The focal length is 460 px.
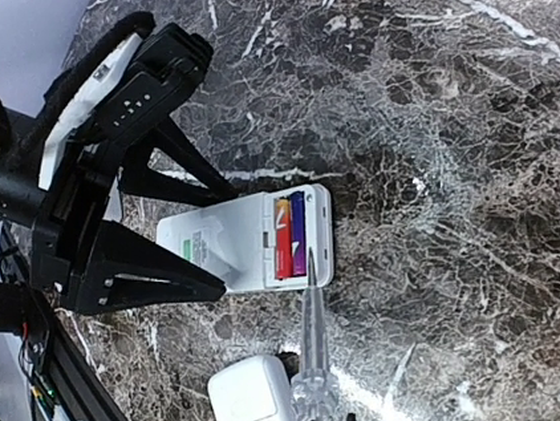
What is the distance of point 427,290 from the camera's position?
19.7cm

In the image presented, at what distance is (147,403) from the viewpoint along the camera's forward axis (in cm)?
31.8

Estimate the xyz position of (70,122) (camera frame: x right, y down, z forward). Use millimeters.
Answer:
(-86, -36, 172)

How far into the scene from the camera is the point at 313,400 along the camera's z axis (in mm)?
91

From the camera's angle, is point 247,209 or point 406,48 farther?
point 247,209

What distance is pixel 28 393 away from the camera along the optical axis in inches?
18.86

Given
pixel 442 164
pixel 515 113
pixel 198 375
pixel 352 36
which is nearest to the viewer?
pixel 515 113

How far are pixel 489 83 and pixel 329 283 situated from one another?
0.129 meters

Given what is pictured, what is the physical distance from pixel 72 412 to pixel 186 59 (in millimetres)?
397

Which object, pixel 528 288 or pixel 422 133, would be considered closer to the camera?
pixel 528 288

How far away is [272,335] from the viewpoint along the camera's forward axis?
9.90 inches

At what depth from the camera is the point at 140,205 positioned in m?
0.365

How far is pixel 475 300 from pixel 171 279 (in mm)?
142

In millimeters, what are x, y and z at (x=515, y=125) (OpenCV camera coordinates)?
(105, -39, 183)

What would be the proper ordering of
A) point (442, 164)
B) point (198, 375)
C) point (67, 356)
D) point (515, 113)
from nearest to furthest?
point (515, 113), point (442, 164), point (198, 375), point (67, 356)

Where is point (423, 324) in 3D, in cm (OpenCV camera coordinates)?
(6.5, 5.2, 19.5)

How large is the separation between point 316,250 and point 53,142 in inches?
5.34

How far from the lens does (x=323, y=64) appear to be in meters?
0.264

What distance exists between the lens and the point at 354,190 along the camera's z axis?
234mm

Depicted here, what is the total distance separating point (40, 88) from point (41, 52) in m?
0.054

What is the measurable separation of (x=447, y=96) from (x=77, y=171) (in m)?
0.184

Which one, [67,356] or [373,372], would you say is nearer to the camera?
[373,372]

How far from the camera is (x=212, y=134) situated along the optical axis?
318 mm
